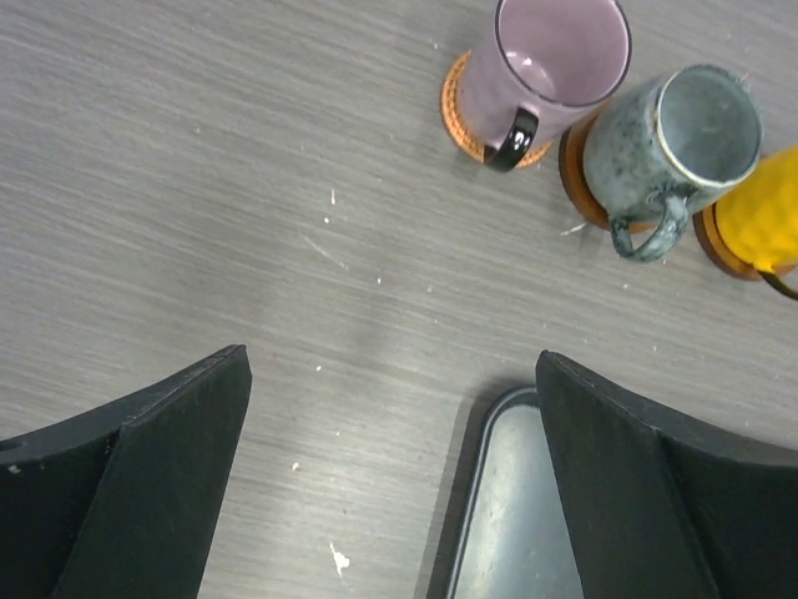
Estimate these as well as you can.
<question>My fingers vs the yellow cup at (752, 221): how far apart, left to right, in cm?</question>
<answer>26 centimetres to the right.</answer>
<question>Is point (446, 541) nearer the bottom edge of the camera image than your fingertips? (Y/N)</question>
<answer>Y.</answer>
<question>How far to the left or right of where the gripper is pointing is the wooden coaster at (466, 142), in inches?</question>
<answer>2 inches to the right.</answer>
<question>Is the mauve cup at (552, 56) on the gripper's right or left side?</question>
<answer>Right.</answer>
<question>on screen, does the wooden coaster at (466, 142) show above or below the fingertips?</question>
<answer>Above.</answer>
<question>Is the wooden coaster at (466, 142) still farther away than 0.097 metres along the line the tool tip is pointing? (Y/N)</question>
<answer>Y.</answer>
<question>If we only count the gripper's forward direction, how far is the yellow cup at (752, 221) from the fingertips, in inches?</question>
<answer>8 inches.</answer>
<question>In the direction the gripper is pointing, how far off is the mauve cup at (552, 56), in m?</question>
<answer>0.28 metres.</answer>
